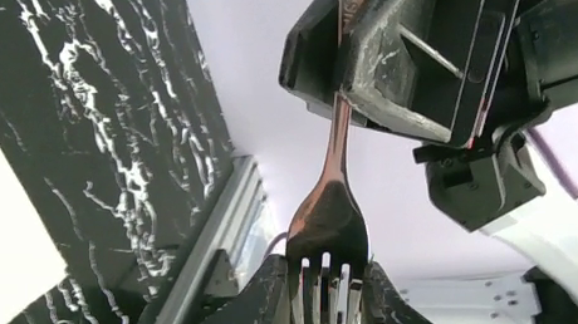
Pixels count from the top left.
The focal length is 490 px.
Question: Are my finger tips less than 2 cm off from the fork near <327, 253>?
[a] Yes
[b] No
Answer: a

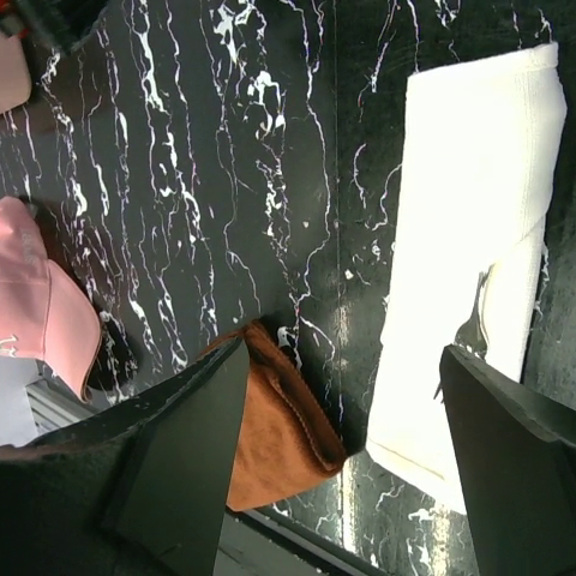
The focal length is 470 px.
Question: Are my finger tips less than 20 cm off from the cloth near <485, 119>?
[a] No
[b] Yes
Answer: b

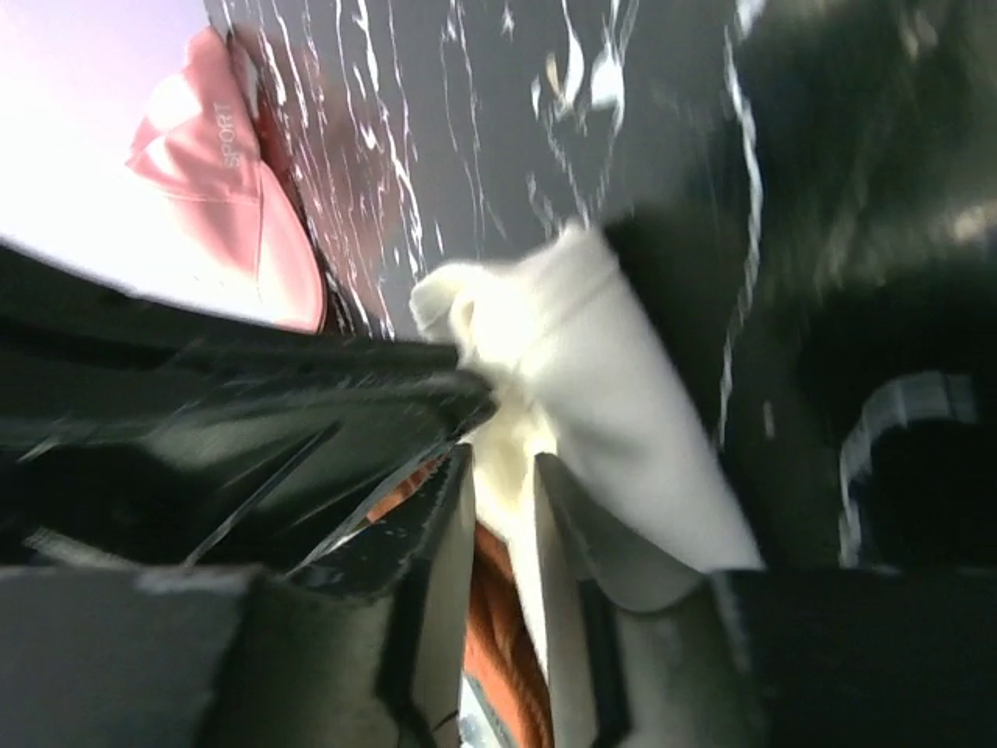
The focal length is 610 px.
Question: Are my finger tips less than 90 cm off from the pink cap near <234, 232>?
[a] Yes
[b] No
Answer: a

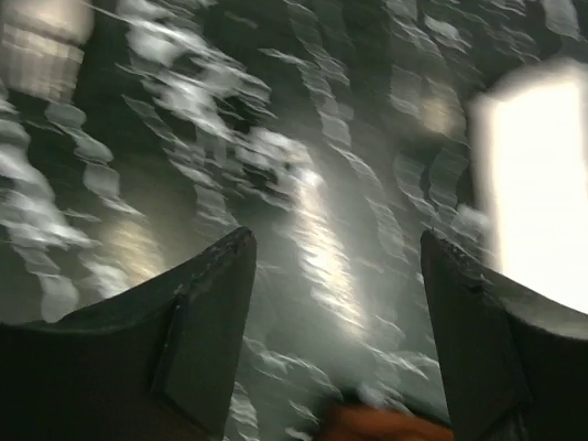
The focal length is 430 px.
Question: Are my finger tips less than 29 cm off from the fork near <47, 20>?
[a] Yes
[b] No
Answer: a

